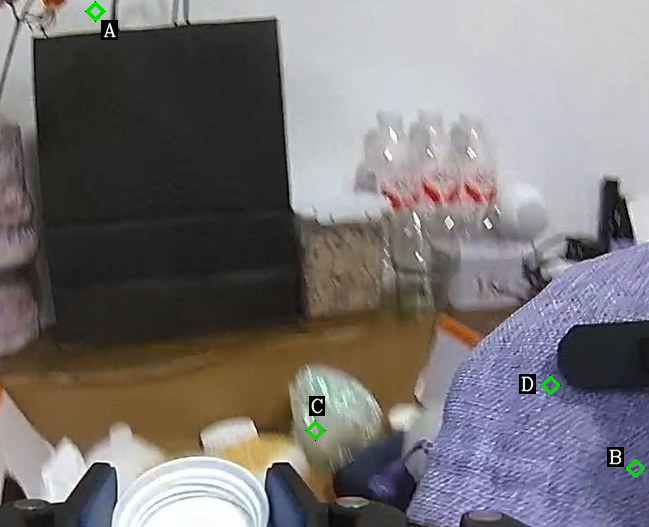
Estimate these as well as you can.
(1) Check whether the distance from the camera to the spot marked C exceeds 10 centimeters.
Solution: yes
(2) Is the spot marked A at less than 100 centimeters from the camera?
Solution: yes
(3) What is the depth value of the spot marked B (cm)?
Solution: approx. 17.2 centimeters
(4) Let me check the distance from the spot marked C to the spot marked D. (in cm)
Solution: approx. 20.4 centimeters
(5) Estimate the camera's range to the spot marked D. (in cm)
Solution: approx. 19.0 centimeters
